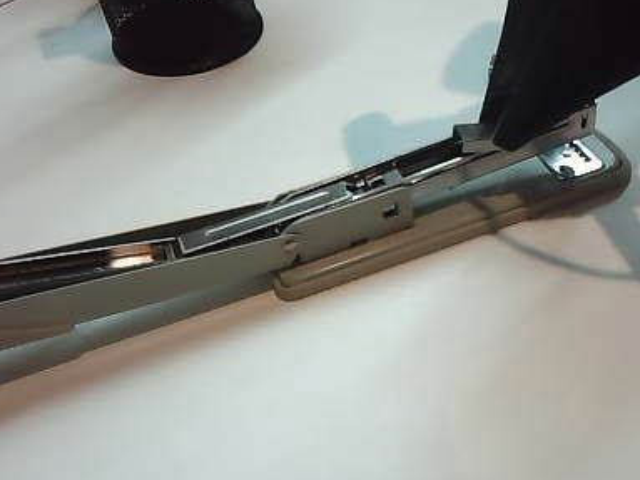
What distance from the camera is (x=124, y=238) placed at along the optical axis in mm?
280

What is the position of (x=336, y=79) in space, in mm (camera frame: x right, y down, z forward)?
(9, -83, 396)

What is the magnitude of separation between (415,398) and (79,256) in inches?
4.89

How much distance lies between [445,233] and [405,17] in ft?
0.598

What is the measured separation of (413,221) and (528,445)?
0.103 m

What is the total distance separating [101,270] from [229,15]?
0.671 ft

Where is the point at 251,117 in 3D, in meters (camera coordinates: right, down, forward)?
(-0.033, -0.060, 0.381)

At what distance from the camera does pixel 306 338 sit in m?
0.278

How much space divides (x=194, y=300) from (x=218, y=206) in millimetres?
53

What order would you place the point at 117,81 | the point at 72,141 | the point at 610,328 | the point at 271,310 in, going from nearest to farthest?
the point at 610,328 < the point at 271,310 < the point at 72,141 < the point at 117,81

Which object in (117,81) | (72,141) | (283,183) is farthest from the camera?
(117,81)

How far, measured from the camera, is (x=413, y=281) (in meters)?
0.290

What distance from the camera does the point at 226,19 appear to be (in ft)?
1.392

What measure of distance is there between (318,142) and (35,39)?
0.202 meters

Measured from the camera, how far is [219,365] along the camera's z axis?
0.904ft

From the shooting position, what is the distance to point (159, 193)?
34.9cm

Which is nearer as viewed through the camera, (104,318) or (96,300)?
(96,300)

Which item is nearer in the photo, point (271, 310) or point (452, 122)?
point (271, 310)

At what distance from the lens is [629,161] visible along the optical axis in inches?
12.58

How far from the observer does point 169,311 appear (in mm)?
298

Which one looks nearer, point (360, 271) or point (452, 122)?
point (360, 271)

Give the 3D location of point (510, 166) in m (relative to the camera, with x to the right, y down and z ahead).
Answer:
(0.080, -0.031, 0.313)

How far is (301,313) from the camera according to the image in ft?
0.943
